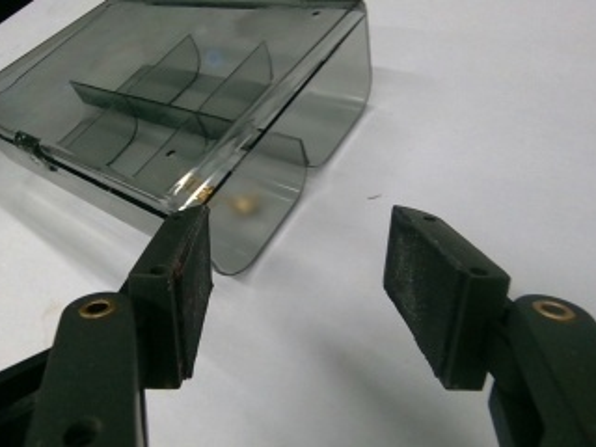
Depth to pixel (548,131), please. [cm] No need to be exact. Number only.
17
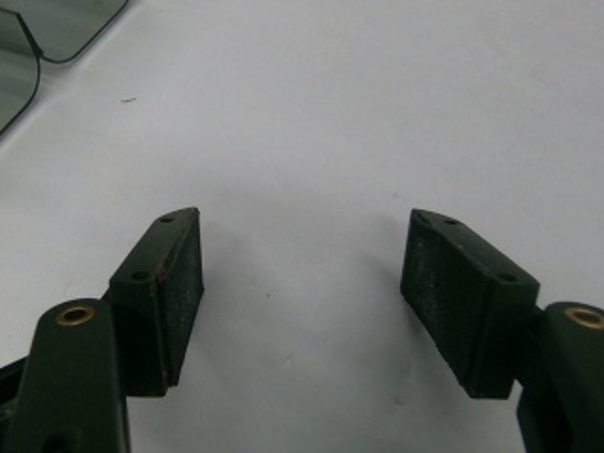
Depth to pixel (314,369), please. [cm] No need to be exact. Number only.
10
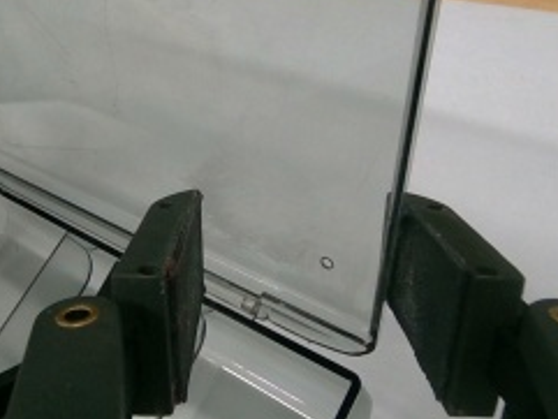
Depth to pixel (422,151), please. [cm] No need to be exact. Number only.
22
